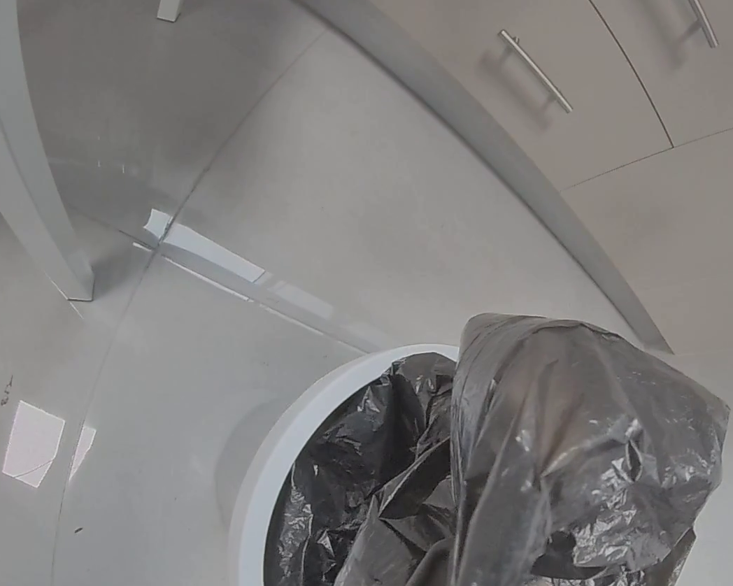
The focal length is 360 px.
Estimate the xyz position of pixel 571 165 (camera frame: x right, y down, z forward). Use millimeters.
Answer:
(337, -234, 551)

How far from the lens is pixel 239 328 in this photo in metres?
0.39

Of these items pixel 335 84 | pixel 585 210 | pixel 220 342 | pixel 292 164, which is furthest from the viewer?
pixel 585 210

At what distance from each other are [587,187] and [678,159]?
16.8 centimetres

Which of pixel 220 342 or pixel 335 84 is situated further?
pixel 335 84

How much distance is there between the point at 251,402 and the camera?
372 millimetres

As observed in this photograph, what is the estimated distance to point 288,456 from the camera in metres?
0.15

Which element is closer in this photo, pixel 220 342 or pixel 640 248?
pixel 220 342

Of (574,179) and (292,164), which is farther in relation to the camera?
(574,179)

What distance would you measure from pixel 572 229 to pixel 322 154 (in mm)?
576

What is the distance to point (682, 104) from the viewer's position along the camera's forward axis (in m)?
0.37

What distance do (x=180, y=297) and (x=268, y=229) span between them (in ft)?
0.41

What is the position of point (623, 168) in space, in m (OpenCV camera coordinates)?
(0.412, -0.229, 0.501)

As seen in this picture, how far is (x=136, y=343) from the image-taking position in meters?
0.33

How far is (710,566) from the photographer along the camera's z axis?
477mm

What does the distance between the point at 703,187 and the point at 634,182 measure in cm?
12.3

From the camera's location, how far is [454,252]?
23.09 inches

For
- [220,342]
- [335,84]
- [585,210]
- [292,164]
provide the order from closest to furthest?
[220,342] → [292,164] → [335,84] → [585,210]

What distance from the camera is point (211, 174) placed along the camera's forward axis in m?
0.41

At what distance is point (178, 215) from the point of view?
38.4cm

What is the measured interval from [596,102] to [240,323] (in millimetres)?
558

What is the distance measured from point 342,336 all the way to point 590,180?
501 millimetres

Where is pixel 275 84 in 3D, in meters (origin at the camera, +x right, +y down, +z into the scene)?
(-0.134, -0.287, 0.484)
